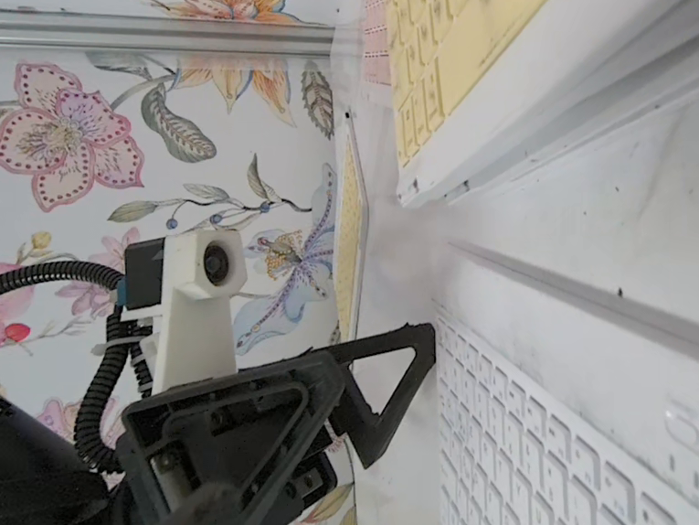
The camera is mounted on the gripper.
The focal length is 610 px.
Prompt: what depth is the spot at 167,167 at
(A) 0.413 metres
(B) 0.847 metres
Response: B

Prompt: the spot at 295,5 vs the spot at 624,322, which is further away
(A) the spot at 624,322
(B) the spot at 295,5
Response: B

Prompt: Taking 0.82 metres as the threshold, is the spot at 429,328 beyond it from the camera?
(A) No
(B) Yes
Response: A

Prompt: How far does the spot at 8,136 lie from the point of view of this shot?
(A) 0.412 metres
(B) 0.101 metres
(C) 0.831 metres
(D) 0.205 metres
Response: C

